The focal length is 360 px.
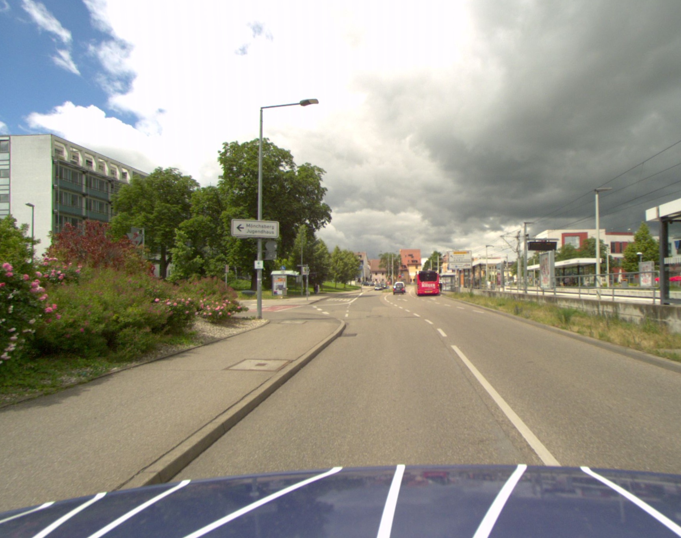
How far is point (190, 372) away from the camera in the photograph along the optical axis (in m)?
6.91

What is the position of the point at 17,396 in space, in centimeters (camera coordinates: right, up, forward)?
(-406, -166, 535)

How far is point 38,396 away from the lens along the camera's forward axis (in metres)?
5.48

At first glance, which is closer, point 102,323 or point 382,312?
point 102,323

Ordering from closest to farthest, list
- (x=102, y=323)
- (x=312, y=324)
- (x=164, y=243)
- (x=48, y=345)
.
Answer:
(x=48, y=345) → (x=102, y=323) → (x=312, y=324) → (x=164, y=243)

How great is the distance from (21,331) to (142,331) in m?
2.18

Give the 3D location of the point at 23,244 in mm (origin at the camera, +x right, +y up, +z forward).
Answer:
(-6342, 464, 8670)

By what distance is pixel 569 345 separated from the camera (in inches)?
320

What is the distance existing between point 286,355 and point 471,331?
6.15m

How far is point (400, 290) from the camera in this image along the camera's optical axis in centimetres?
5058

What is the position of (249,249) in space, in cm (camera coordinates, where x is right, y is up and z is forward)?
(-945, 204, 4169)

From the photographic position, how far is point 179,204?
47.9m

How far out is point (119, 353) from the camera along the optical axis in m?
7.02

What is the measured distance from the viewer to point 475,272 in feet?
118

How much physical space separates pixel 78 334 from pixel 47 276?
416 centimetres

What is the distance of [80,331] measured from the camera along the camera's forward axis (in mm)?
6598

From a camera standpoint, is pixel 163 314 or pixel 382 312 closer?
pixel 163 314

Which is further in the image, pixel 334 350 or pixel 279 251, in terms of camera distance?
pixel 279 251

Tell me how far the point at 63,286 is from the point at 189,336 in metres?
2.81

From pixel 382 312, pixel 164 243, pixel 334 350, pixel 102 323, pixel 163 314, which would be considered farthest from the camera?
pixel 164 243

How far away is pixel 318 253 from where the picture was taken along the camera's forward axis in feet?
181

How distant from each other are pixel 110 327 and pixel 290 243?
134 feet

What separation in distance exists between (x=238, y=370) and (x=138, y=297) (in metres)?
3.37
